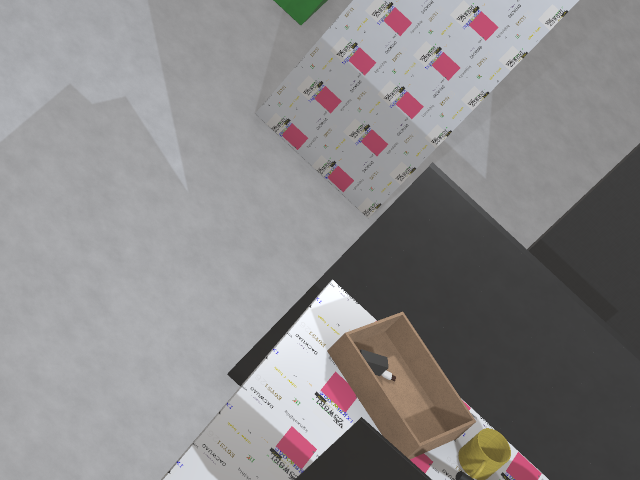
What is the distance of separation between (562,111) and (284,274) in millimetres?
1543

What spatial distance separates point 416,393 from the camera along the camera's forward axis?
16.860ft

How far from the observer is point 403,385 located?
5.131 metres

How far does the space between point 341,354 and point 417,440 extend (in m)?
0.260

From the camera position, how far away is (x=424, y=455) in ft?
16.544

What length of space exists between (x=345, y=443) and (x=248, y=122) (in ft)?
7.391

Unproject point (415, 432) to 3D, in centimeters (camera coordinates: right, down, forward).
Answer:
(21.1, 42.5, 506.5)

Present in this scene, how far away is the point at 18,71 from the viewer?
6128mm

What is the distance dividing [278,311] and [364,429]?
1798mm

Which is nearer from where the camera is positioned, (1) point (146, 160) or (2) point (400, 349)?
(2) point (400, 349)

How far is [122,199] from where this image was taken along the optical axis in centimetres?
606.5

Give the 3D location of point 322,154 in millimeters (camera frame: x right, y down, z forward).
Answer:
(7, -243, 6522)

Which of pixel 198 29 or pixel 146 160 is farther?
pixel 198 29

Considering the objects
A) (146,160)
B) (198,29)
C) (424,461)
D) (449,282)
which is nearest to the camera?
(424,461)

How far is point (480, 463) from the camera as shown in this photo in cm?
505.2

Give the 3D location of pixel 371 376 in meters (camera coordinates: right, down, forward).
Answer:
(0.112, 0.297, 4.990)

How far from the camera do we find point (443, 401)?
16.820 ft

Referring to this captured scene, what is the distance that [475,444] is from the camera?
16.580ft

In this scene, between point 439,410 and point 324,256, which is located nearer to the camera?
point 439,410

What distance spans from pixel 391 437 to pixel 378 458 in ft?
1.973

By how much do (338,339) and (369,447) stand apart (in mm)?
674

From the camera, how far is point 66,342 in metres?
5.668

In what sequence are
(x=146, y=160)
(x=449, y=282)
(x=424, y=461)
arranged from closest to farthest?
(x=424, y=461)
(x=449, y=282)
(x=146, y=160)
